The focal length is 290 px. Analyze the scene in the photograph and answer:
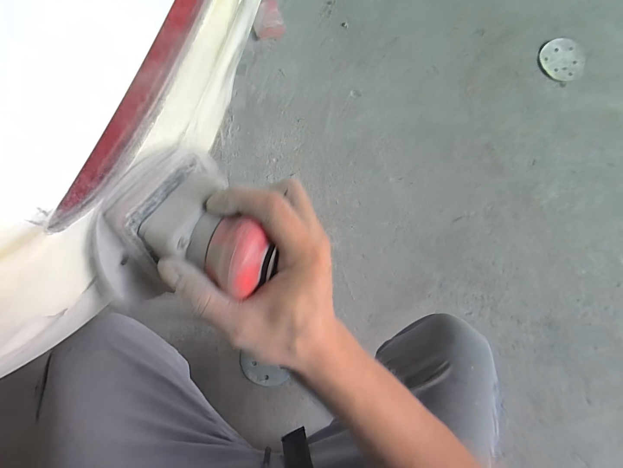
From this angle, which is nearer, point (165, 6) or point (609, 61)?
point (165, 6)

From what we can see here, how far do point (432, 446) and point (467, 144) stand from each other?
0.68 metres

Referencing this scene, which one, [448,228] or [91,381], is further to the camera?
[448,228]

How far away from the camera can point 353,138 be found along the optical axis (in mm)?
704

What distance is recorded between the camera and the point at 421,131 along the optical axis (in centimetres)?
71.8

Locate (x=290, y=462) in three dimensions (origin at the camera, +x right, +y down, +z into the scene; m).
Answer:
(-0.025, 0.272, 0.350)

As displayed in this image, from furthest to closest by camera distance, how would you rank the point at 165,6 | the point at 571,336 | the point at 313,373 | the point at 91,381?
the point at 571,336 → the point at 91,381 → the point at 313,373 → the point at 165,6

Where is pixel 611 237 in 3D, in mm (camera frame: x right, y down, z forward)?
(699, 9, 683)

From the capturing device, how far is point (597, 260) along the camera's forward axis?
0.69 metres

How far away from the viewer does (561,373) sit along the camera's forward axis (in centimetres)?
66.3

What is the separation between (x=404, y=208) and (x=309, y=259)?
0.56 metres

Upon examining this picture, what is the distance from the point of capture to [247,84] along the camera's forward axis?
2.324 ft

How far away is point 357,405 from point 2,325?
0.702 feet

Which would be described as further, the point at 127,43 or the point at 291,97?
the point at 291,97

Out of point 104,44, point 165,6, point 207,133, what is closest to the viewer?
point 104,44

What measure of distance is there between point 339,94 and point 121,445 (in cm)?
75.2

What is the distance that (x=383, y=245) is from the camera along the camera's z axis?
0.67m

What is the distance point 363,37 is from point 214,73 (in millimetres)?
653

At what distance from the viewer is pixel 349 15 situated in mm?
730

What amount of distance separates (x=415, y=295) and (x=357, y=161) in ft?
1.12

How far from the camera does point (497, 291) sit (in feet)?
2.20

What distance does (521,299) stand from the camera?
66.8 centimetres

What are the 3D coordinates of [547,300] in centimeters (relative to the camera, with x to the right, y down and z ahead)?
(54.3, 15.3, 67.5)
